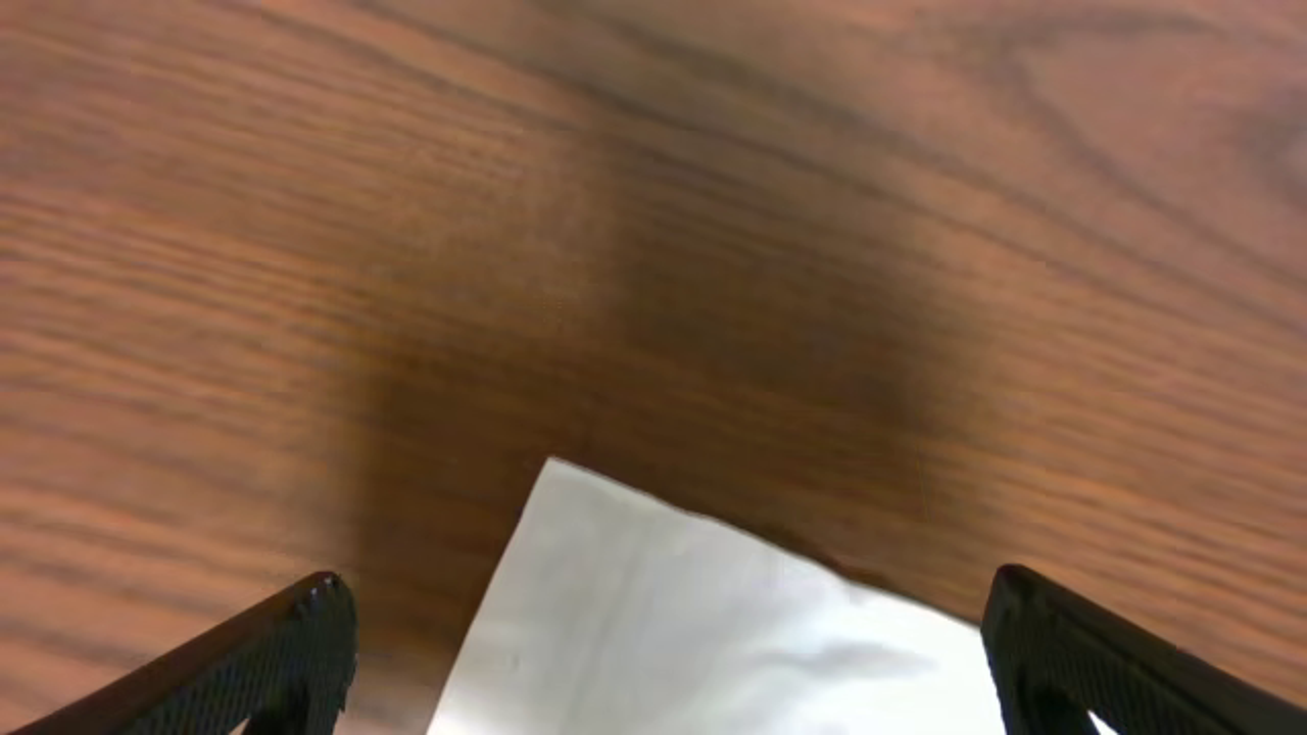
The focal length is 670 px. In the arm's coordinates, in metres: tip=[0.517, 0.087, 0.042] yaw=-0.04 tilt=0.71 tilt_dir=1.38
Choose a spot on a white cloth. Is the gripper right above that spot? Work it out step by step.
White cloth: pixel (660, 629)
Spot straight below the gripper: (625, 580)
Gap right in the picture ≈ 0.007 m
Gap up in the picture ≈ -0.010 m
Picture right, in the arm's axes = (cos(yaw), sin(yaw)) = (cos(-0.04), sin(-0.04)) = (0.999, -0.040)
Picture up, in the arm's axes = (-sin(yaw), cos(yaw)) = (0.040, 0.999)
Move = gap right · picture right + gap up · picture up = 0.007 · (0.999, -0.040) + (-0.010) · (0.040, 0.999) = (0.007, -0.010) m
New position = tip + move = (0.517, 0.087) + (0.007, -0.010) = (0.524, 0.077) m
Length of the move = √(0.007² + (-0.010)²) = 0.012 m
Lined up (within 0.02 m)? 0.012 < 0.02, so yes
